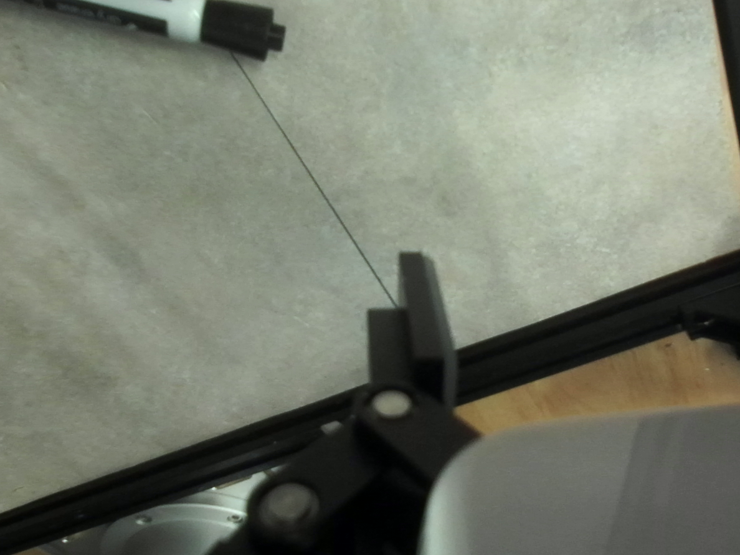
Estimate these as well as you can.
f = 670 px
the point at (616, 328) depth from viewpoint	302 millimetres
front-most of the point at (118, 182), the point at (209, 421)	the point at (118, 182)
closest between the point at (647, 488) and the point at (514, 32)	the point at (647, 488)
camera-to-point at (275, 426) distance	352 millimetres
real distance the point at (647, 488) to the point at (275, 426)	296 millimetres
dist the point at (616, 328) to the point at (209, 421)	209 millimetres
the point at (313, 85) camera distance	246 millimetres
